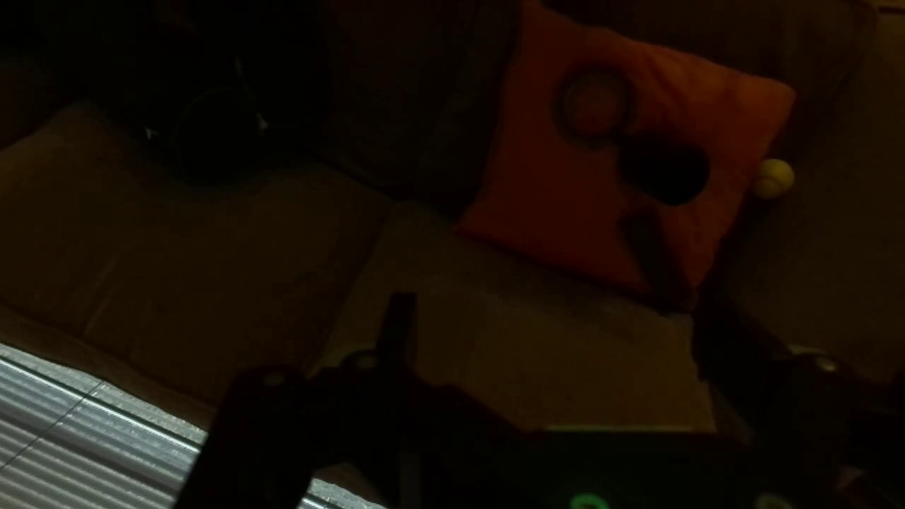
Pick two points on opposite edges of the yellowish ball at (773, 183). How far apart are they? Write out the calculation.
Real span ~ 6.1 cm
Endpoints: (768, 199), (781, 160)
Span in the image = sqrt((781 - 768)**2 + (199 - 160)**2) = 41 px
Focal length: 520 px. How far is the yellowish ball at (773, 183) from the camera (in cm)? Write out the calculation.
Distance = focal length * real span / span in the image = 520 * 6.1 / 41 = 77.4 cm
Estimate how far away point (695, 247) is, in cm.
79.9
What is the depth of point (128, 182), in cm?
85.4
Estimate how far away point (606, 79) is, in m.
0.73
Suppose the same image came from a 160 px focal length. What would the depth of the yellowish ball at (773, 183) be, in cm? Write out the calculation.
Distance = focal length * real span / span in the image = 160 * 6.1 / 41 = 23.8 cm
